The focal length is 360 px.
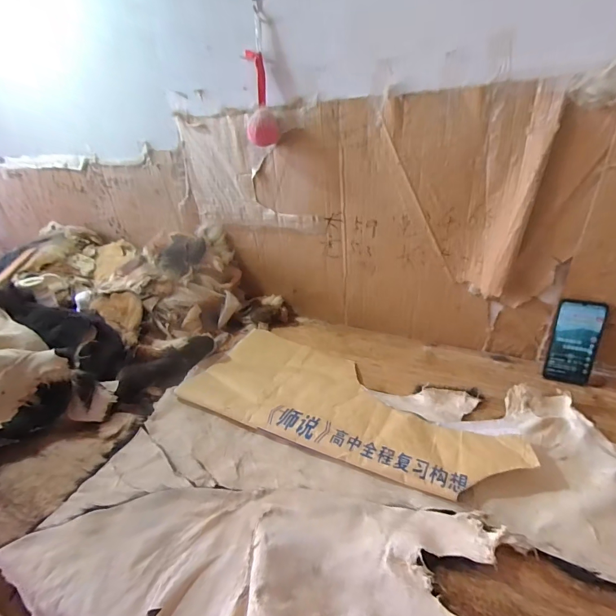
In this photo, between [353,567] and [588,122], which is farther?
[588,122]

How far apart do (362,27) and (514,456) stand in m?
0.76

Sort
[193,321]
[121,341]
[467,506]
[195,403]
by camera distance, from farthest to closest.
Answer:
[193,321]
[121,341]
[195,403]
[467,506]

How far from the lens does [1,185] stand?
1.21 metres

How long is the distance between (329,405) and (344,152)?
0.51 metres

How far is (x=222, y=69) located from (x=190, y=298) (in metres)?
0.50

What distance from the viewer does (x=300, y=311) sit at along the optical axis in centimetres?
100.8

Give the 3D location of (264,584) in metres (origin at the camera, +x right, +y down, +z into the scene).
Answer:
(-0.051, 0.323, 0.411)

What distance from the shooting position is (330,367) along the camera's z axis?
0.79 m

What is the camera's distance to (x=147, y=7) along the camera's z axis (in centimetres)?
74.0

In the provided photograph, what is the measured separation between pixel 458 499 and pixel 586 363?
0.40 metres

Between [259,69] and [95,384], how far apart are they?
68.1cm

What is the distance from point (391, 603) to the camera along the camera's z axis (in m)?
0.40

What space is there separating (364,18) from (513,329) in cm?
65.7

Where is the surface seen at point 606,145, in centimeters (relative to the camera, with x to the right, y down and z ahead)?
(45.7, -24.8, 57.6)

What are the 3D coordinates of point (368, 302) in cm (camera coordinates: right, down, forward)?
(14.9, -1.1, 90.1)

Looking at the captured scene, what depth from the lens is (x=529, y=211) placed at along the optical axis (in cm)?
64.3

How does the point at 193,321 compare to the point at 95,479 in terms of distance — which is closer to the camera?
the point at 95,479

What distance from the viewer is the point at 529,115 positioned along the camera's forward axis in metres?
0.60

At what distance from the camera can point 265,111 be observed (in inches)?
29.28

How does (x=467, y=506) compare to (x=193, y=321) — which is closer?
(x=467, y=506)

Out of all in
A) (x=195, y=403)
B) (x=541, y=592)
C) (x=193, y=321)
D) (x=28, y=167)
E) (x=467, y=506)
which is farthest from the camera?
(x=28, y=167)

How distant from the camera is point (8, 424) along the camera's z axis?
0.61 meters
